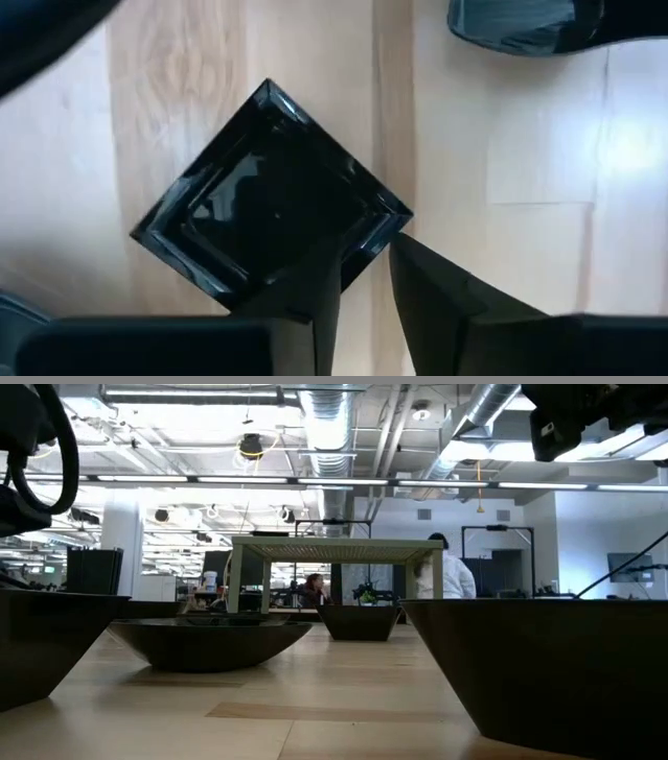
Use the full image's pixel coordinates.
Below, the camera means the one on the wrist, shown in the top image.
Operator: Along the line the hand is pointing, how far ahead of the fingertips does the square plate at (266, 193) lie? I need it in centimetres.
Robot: 1.7 centimetres
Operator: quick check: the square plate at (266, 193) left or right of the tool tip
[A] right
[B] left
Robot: [B] left
